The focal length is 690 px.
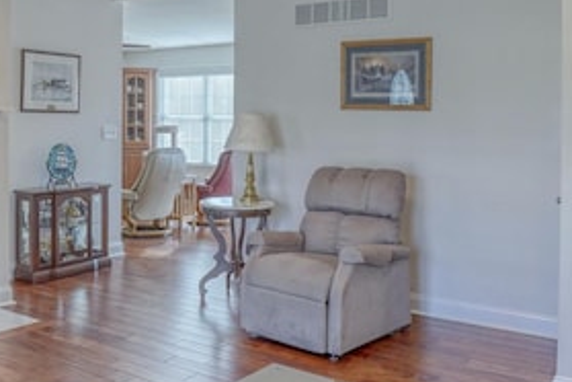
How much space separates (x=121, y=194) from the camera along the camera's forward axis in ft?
22.3

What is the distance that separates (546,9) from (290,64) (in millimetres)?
1862

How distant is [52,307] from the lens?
4.76m

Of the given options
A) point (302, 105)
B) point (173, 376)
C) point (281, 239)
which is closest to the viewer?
point (173, 376)

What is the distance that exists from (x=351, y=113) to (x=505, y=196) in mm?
1204

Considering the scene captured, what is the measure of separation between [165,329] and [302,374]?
1.79 meters

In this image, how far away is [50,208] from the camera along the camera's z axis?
5510 millimetres

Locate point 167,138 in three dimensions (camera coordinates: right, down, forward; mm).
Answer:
(-1688, -742, 9577)

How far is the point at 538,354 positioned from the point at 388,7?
2.44 m

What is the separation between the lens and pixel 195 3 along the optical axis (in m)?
6.67

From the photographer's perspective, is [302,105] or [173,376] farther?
[302,105]

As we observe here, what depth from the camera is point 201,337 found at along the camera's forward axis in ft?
14.0

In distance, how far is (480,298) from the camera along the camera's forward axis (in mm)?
4854

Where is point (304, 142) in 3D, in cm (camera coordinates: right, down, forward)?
(13, -39, 544)

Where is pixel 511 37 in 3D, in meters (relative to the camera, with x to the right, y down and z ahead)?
(1.43, -0.99, 4.58)

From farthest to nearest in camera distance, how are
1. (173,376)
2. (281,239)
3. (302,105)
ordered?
(302,105), (281,239), (173,376)

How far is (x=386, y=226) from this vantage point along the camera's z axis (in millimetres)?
4537

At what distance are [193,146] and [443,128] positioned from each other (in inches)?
230

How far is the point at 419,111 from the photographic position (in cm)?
493

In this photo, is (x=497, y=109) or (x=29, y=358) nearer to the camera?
(x=29, y=358)

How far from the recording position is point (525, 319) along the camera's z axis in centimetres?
472

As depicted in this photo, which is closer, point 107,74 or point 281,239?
point 281,239

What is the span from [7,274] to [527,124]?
3619 mm
